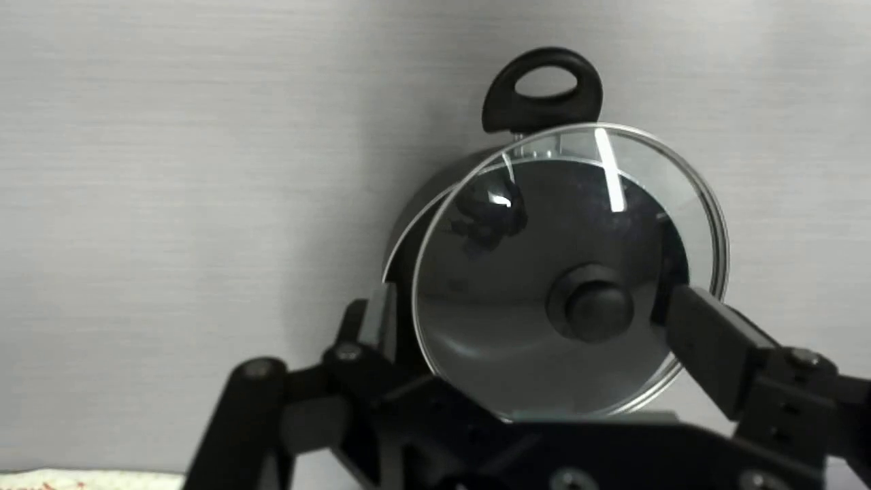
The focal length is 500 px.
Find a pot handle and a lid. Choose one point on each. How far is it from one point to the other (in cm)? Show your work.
Pot handle: pixel (524, 114), depth: about 37.1 cm
Lid: pixel (576, 225), depth: about 35.9 cm
Offset in the image plane: about 9.0 cm
Depth offset = 37.1 - 35.9 = 1.2 cm
Distance = sqrt(offset in the image plane^2 + depth offset^2) = sqrt(9.0^2 + 1.2^2) = 9.1 cm
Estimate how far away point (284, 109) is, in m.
0.430
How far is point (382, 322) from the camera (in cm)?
13.1
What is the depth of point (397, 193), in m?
0.454
